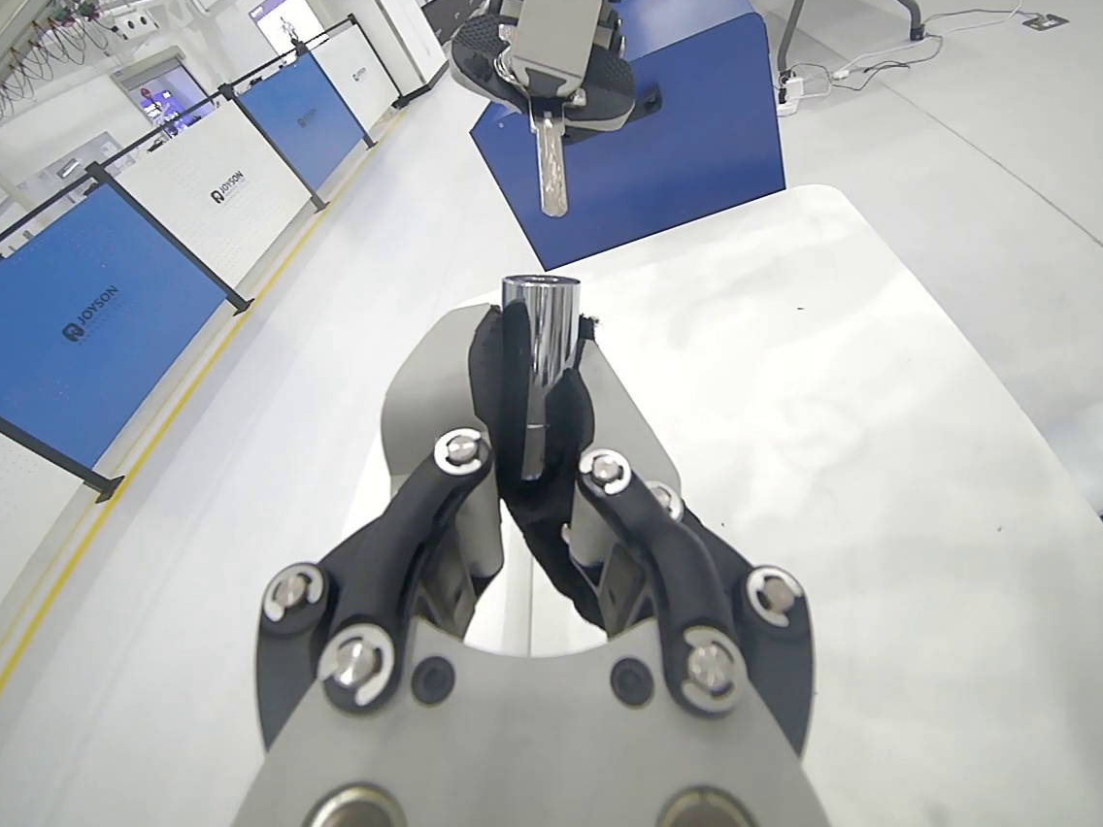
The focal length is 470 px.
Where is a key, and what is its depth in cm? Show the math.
Location: (548, 168)
Opposite edges: (545, 101), (555, 216)
Size in pixels = √((555 − 545)² + (216 − 101)²) = 115 px
True size ≈ 3.4 cm
Depth = focal length × true size / size in pixels = 470 × 3.4 / 115 = 13.9 cm
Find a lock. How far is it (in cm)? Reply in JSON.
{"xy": [543, 338], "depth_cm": 10.9}
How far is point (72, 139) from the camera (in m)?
3.913
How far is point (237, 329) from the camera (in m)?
3.060
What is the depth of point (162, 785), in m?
1.059
